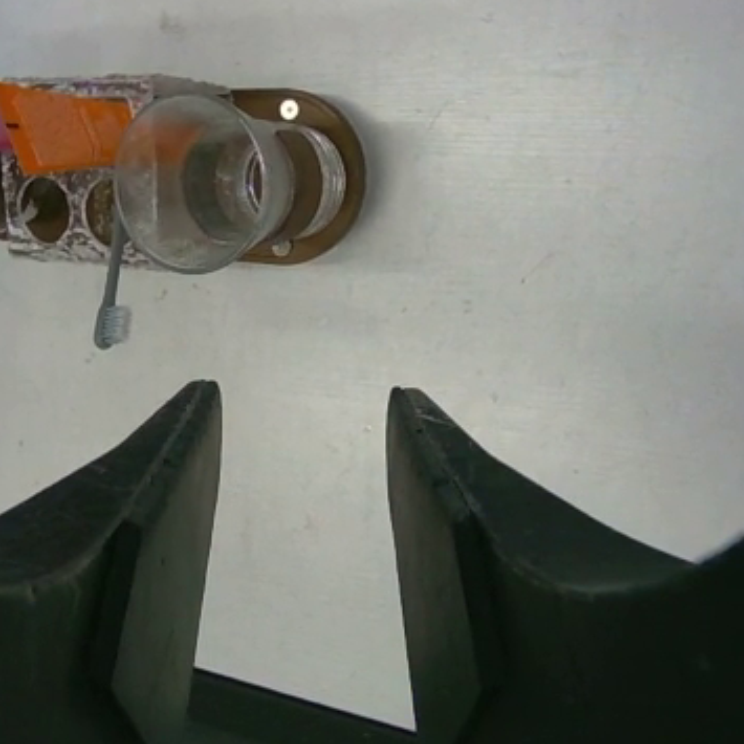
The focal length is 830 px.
- Tell me how much farther the gripper must advance to line up with the grey toothbrush.
[A] 271 millimeters
[B] 94 millimeters
[C] 159 millimeters
- C
- Must the end effector translate rightward to align with the grey toothbrush?
[A] No
[B] Yes
- A
